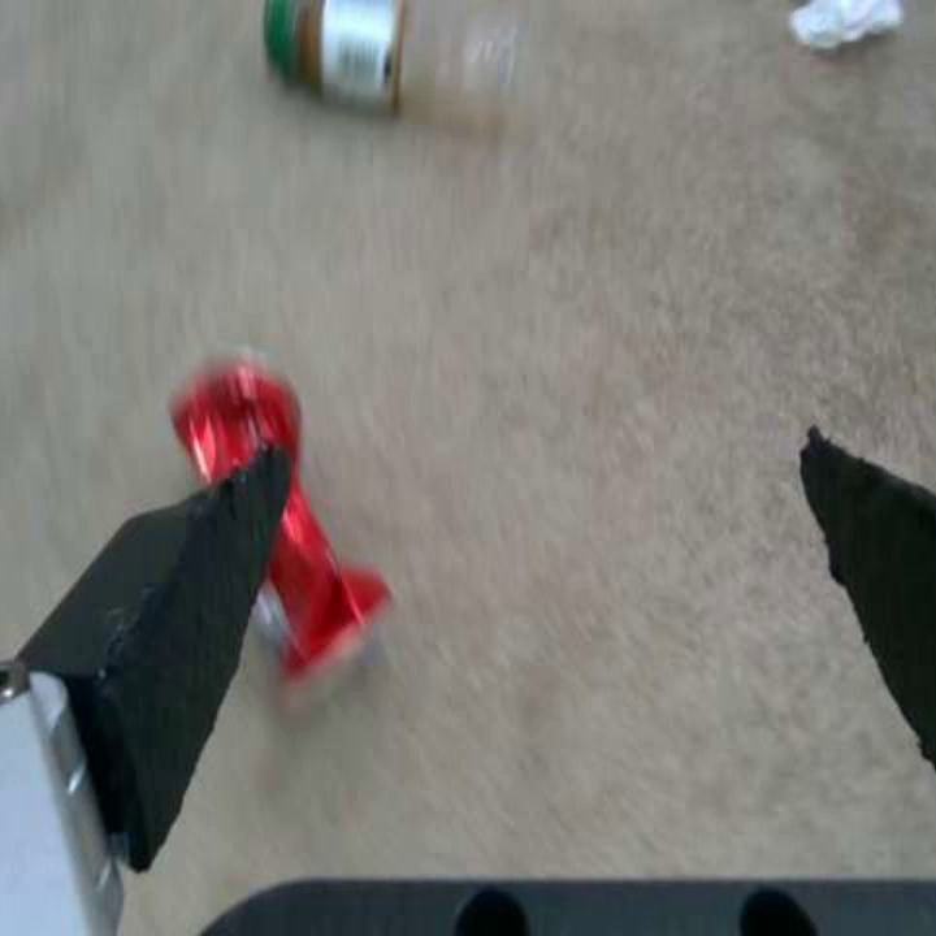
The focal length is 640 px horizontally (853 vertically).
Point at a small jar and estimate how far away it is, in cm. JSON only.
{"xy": [394, 52], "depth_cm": 41.0}
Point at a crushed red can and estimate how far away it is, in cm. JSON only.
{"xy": [297, 560], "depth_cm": 25.2}
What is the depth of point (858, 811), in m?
0.29
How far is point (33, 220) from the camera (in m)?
0.36
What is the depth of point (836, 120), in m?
0.52
